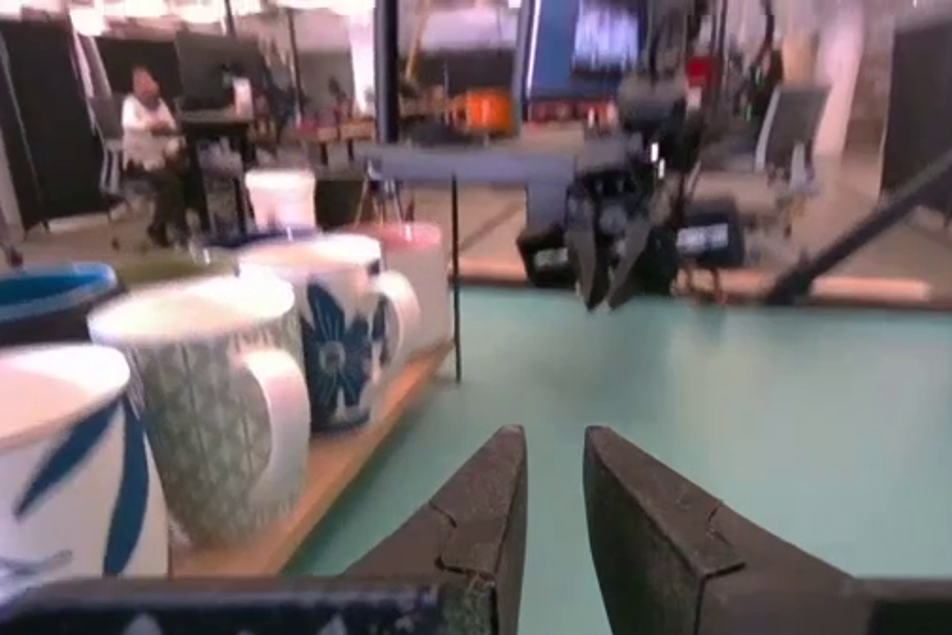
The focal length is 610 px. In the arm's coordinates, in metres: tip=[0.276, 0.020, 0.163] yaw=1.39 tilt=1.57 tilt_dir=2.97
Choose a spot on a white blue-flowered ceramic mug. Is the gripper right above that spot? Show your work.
White blue-flowered ceramic mug: pixel (23, 455)
Going straight down, the gripper lands: below the image
Error right in the image ≈ -0.141 m
Error up in the image ≈ 0.047 m
Image right, in the arm's axes = (cos(yaw), sin(yaw)) = (cos(1.39), sin(1.39)) = (0.180, 0.984)
Image up, in the arm's axes = (-sin(yaw), cos(yaw)) = (-0.984, 0.180)
Move = error right * image right + error up * image up = -0.141 * (0.180, 0.984) + 0.047 * (-0.984, 0.180) = (-0.072, -0.130) m
Target = tip + move = (0.276, 0.020) + (-0.072, -0.130) = (0.204, -0.110) m
Distance to move = sqrt((-0.072)^2 + (-0.130)^2) = 0.149 m
Lined up (within 0.02 m)? 0.149 >= 0.02, so no
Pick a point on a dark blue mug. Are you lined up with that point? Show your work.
Dark blue mug: pixel (44, 313)
Going straight down, the gripper lands: below the image
Error right in the image ≈ -0.213 m
Error up in the image ≈ 0.158 m
Image right, in the arm's axes = (cos(yaw), sin(yaw)) = (cos(1.39), sin(1.39)) = (0.180, 0.984)
Image up, in the arm's axes = (-sin(yaw), cos(yaw)) = (-0.984, 0.180)
Move = error right * image right + error up * image up = -0.213 * (0.180, 0.984) + 0.158 * (-0.984, 0.180) = (-0.194, -0.181) m
Target = tip + move = (0.276, 0.020) + (-0.194, -0.181) = (0.082, -0.161) m
Distance to move = sqrt((-0.194)^2 + (-0.181)^2) = 0.265 m
Lined up (within 0.02 m)? 0.265 >= 0.02, so no
